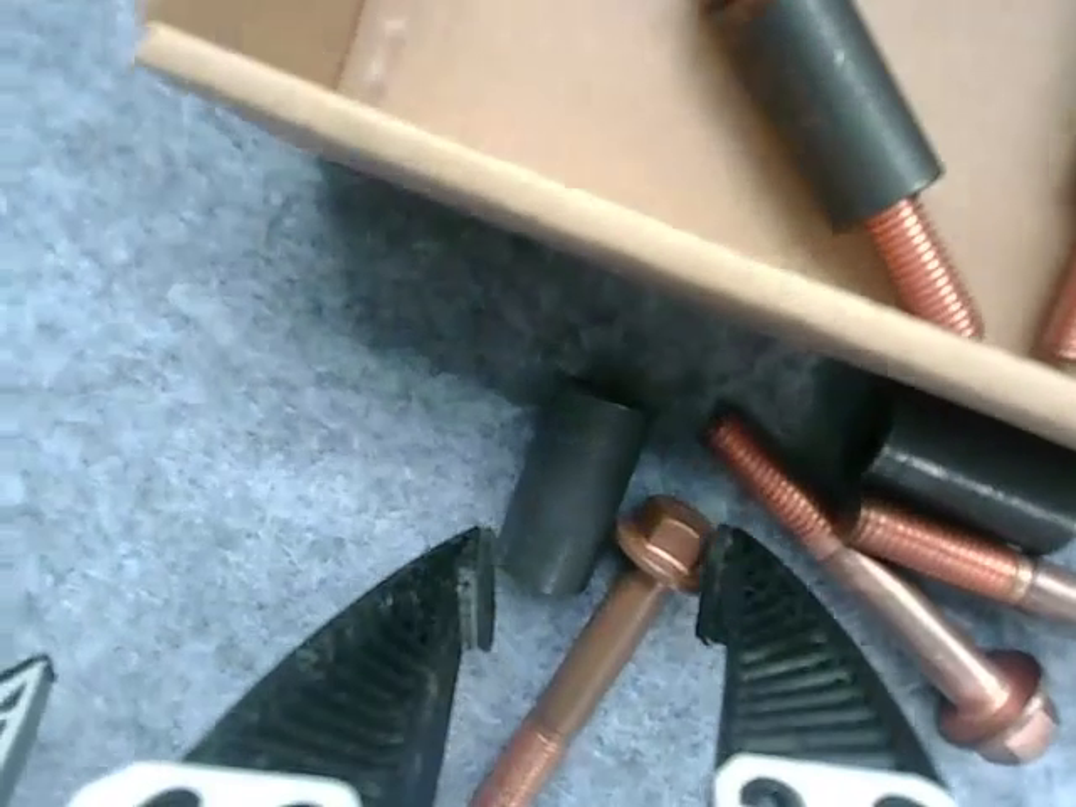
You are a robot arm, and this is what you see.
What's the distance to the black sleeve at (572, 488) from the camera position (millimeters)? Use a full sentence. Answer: The camera depth at the black sleeve at (572, 488) is 124 millimetres.
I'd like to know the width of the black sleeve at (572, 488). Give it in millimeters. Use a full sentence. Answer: The black sleeve at (572, 488) measures 17 millimetres across.
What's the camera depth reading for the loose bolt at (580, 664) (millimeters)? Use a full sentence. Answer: In this image, the depth of the loose bolt at (580, 664) is roughly 133 millimetres.
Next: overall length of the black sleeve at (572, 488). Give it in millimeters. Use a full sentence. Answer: The estimate for the length of the black sleeve at (572, 488) is 39 millimetres.
